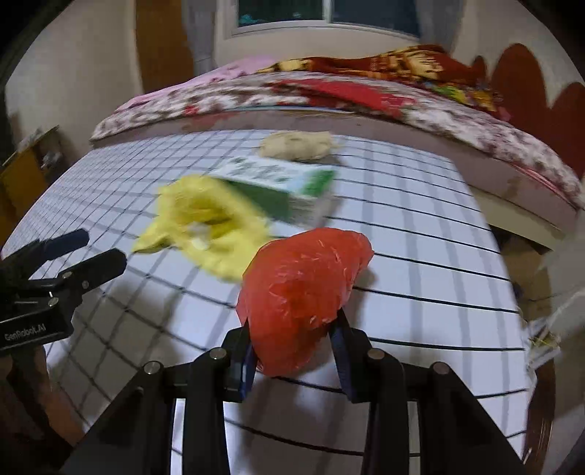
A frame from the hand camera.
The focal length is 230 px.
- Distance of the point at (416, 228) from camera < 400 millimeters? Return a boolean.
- true
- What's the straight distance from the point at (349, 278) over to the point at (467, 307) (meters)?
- 0.122 meters
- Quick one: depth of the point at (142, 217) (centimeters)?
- 23.6 centimeters
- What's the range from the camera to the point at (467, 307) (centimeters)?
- 14.0 centimeters
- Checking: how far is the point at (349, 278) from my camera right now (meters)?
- 0.110 meters
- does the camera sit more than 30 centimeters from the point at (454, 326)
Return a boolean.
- false
